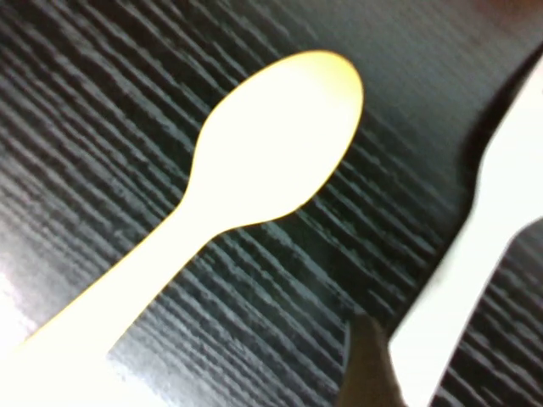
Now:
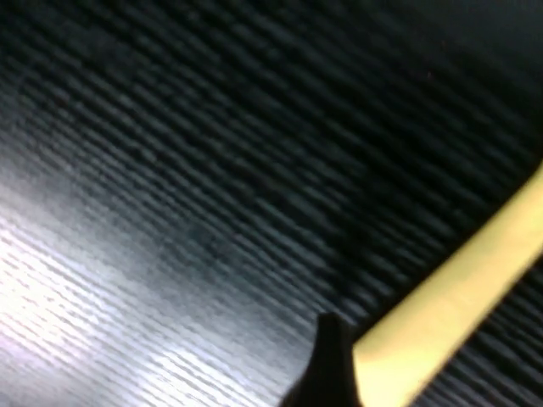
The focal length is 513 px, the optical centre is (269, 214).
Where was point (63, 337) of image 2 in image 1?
out of view
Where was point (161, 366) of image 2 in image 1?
out of view
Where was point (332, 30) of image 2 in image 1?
[20, 66]
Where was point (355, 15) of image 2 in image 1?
[40, 56]
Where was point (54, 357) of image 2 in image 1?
out of view
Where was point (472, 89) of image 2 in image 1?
[136, 132]
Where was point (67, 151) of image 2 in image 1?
out of view
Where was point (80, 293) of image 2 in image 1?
out of view
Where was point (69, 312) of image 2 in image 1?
out of view
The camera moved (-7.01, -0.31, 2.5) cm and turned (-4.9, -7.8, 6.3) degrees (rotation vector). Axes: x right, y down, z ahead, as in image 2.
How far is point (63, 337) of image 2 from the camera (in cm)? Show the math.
Match in image 1: out of view, so can't triangulate
Depth by eye ≈ 15.4 cm
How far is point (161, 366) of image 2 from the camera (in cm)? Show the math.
Match in image 1: out of view, so can't triangulate
Depth by eye ≈ 15.3 cm
